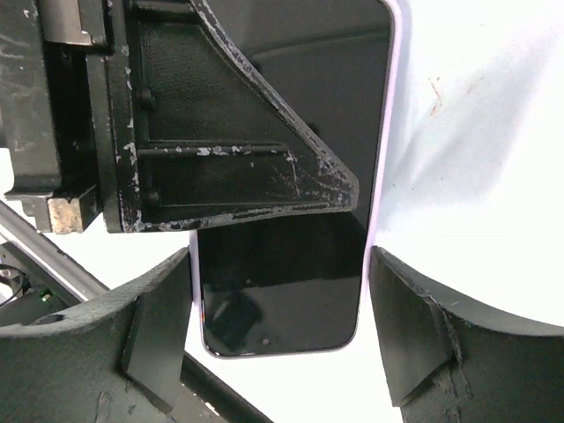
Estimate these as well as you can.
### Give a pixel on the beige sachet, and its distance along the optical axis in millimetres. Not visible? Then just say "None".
None

### Point to the phone, then give the depth in millimetres. Not visible? Then just say "None".
(291, 273), 141 millimetres

### Work out how far the lilac case at (382, 176) is from the camera's viewpoint. (in millimetres) Leave out the unit. Not visible? Then just say "None".
140

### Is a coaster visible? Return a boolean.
false

